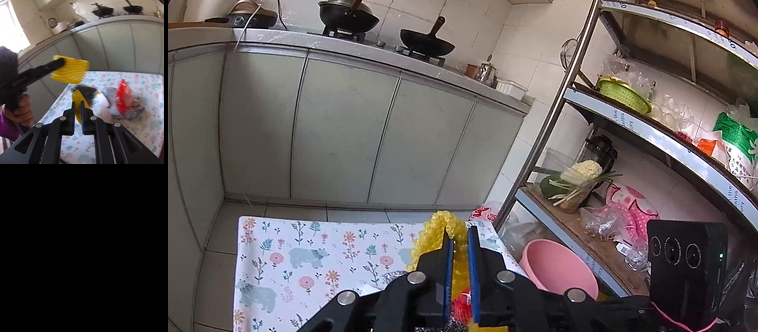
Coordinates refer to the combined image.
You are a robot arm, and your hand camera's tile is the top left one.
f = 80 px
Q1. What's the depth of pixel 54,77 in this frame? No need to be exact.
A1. 6 inches

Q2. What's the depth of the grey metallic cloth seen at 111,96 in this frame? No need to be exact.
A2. 11 inches

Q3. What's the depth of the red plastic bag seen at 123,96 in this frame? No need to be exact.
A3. 7 inches

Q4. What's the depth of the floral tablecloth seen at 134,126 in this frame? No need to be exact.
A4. 7 inches

